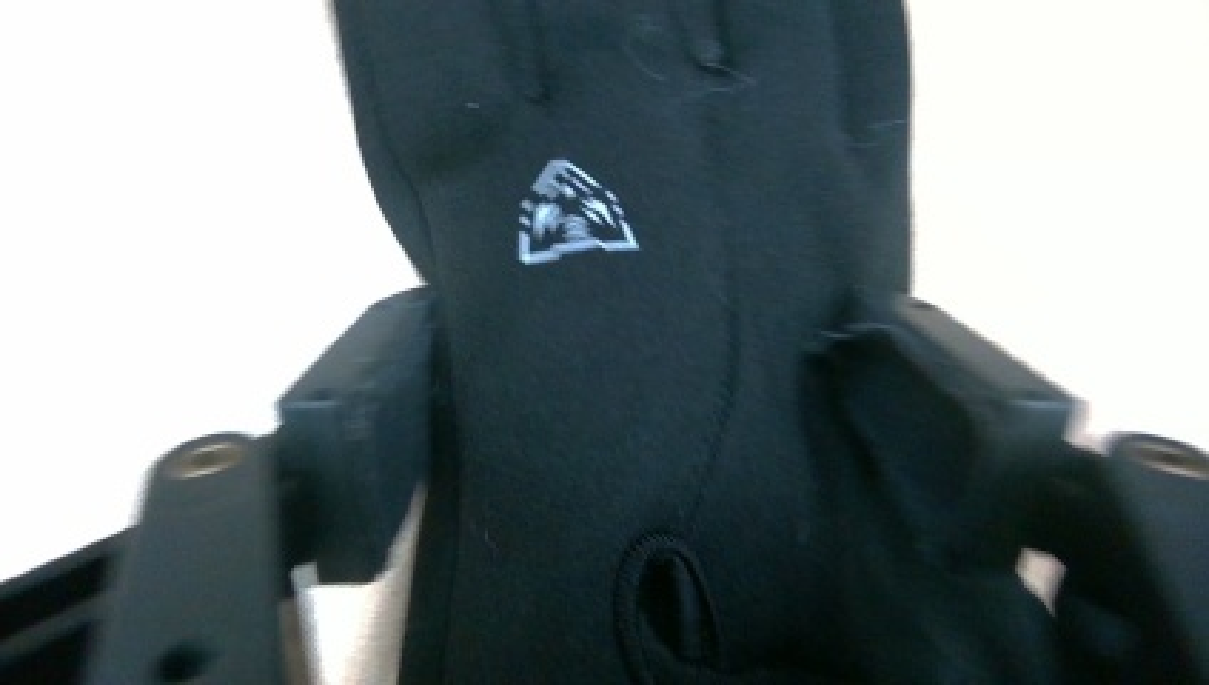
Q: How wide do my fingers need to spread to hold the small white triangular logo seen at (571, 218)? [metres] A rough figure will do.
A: 0.02 metres
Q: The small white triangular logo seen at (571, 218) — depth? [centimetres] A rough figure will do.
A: 11 centimetres
